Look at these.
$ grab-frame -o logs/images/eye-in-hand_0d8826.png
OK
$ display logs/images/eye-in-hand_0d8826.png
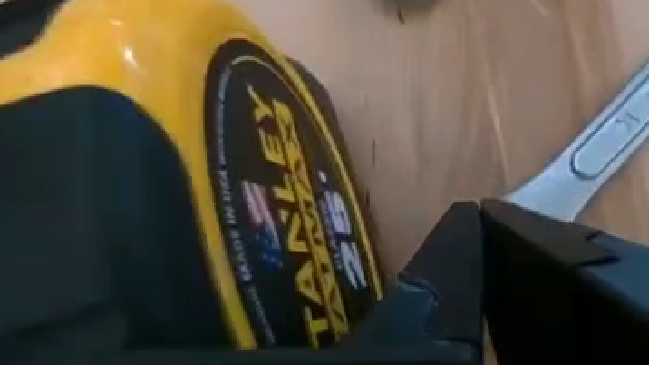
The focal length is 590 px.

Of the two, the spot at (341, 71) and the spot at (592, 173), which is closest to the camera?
the spot at (592, 173)
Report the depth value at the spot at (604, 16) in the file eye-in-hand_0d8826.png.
approximately 0.121 m
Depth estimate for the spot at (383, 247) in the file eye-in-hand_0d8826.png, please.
approximately 0.125 m
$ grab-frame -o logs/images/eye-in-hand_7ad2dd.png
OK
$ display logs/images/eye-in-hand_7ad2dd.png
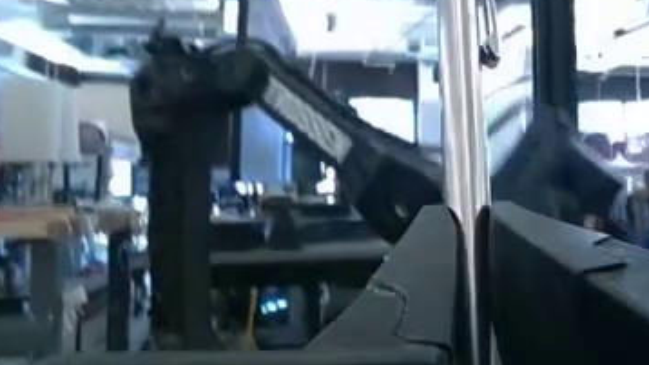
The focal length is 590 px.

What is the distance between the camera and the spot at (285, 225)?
approximately 1.189 m
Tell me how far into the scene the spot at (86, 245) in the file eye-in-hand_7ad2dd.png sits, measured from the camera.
approximately 2.161 m
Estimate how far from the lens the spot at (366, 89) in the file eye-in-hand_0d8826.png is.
approximately 0.132 m
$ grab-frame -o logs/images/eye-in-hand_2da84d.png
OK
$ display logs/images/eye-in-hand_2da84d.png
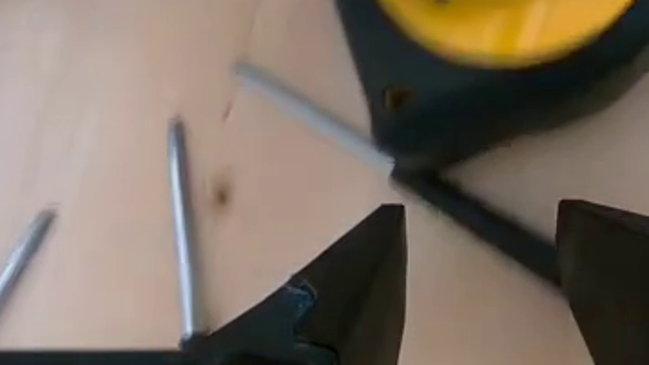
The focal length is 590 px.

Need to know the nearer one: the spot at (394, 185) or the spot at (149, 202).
the spot at (394, 185)
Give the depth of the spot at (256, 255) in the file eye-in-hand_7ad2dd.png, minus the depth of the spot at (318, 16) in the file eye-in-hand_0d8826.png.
0.974 m
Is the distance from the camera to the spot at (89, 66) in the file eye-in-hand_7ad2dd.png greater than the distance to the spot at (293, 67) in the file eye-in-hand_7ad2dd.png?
yep
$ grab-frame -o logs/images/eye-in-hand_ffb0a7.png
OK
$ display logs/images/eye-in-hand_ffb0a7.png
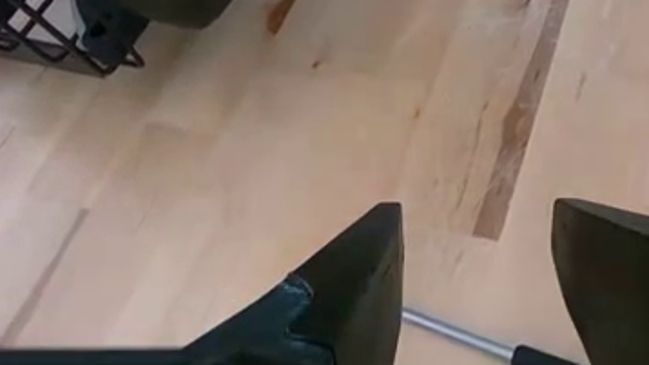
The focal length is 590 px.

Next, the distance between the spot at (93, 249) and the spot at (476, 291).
approximately 0.160 m
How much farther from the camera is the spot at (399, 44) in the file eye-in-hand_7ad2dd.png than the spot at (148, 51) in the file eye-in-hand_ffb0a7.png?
4.377 m
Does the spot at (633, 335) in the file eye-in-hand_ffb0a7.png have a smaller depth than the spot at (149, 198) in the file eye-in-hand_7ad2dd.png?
yep
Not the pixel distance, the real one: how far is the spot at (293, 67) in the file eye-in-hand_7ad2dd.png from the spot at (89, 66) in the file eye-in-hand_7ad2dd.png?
approximately 4.868 m
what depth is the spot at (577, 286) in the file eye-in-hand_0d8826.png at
approximately 0.060 m
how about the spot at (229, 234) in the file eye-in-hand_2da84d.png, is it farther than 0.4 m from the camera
nope
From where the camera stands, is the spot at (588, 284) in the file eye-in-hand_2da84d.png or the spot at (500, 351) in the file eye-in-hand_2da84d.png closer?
the spot at (588, 284) in the file eye-in-hand_2da84d.png
